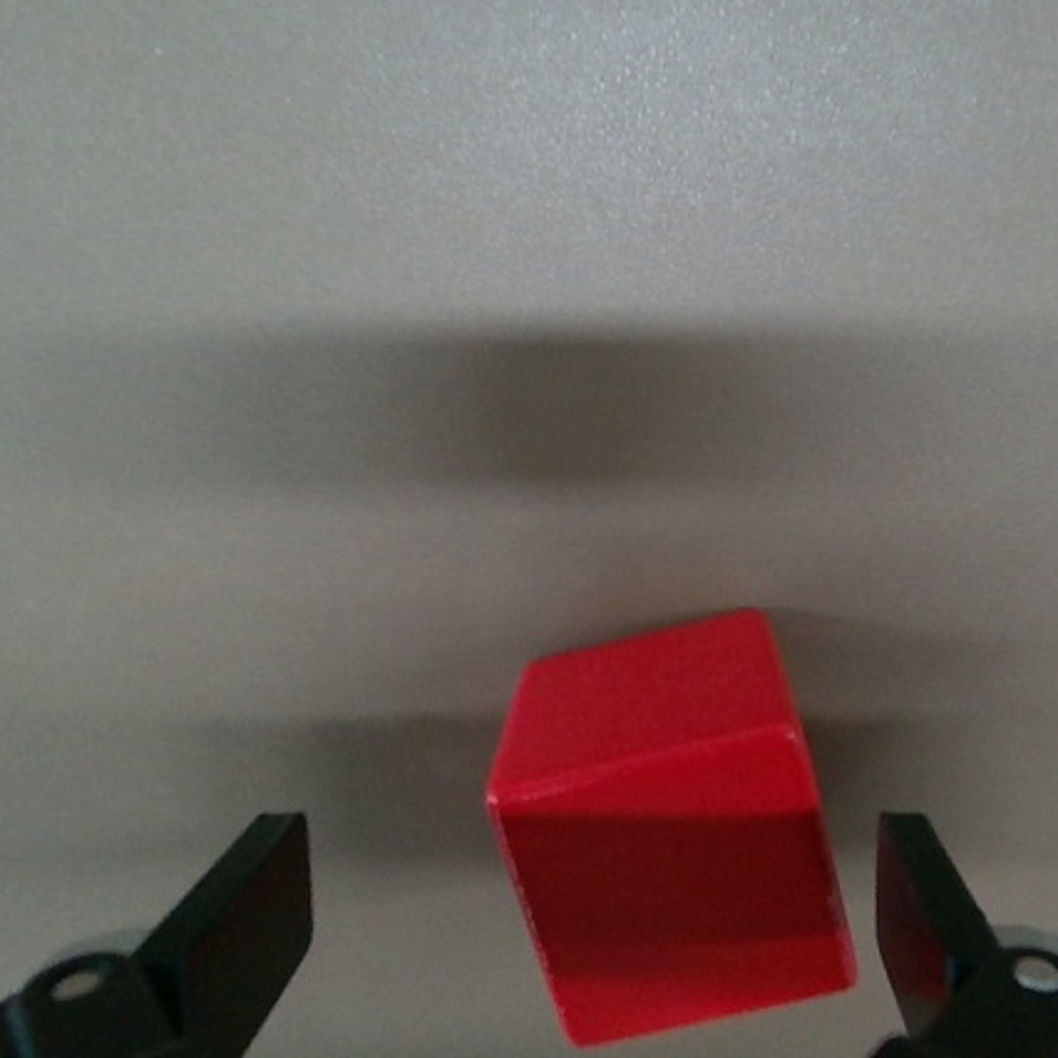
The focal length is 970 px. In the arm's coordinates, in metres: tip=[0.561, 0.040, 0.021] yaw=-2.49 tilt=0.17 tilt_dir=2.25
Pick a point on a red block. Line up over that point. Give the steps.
Red block: pixel (651, 786)
Where the gripper would land: (595, 836)
Offset right in the picture ≈ 0.010 m
Offset up in the picture ≈ 0.019 m
Picture right, in the arm's axes = (cos(yaw), sin(yaw)) = (cos(-2.49), sin(-2.49)) = (-0.795, -0.606)
Picture up, in the arm's axes = (-sin(yaw), cos(yaw)) = (0.606, -0.795)
Move = offset right · picture right + offset up · picture up = 0.010 · (-0.795, -0.606) + 0.019 · (0.606, -0.795) = (0.004, -0.021) m
Goal = tip + move = (0.561, 0.040) + (0.004, -0.021) = (0.565, 0.019) m
Distance to move = √(0.004² + (-0.021)²) = 0.021 m
Lined up before the move (within 0.02 m)? 0.021 ≥ 0.02, so no
